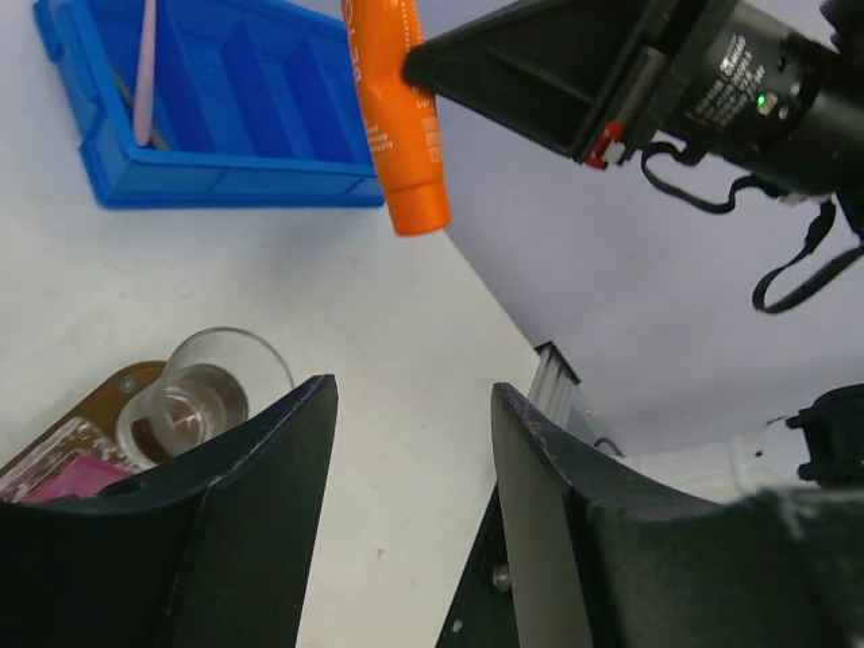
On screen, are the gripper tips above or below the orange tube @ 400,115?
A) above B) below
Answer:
B
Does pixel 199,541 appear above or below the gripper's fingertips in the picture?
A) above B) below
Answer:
B
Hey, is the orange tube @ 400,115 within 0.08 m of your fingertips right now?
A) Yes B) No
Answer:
B
